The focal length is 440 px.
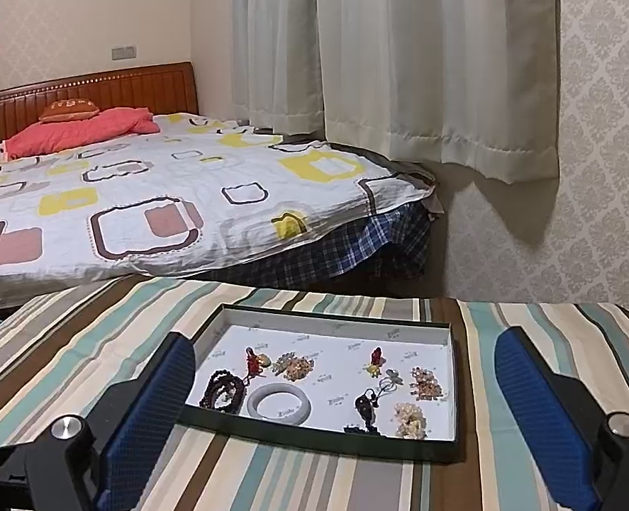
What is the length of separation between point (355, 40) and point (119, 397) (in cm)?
129.4

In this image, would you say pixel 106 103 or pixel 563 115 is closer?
pixel 563 115

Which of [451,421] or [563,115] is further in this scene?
[563,115]

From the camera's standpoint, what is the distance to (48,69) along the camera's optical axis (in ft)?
7.25

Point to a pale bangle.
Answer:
(282, 402)

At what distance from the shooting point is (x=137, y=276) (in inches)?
31.91

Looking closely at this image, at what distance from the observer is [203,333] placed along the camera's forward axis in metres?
0.57

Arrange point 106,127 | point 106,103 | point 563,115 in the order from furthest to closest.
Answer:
point 106,103 → point 106,127 → point 563,115

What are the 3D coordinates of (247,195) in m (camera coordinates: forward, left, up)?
(1.093, 0.171, 0.150)

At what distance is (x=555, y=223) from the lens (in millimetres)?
913

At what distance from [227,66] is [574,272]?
215.1 cm

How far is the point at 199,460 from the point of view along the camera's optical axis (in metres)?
0.40

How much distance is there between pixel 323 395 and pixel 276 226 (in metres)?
0.58

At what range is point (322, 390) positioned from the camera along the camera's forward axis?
0.50 metres

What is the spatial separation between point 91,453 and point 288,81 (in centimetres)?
154.7

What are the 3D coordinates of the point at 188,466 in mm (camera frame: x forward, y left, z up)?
(393, 129, -216)

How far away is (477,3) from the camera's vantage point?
2.597ft

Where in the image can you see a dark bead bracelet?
[223, 389]

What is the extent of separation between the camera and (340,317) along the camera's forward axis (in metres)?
0.59
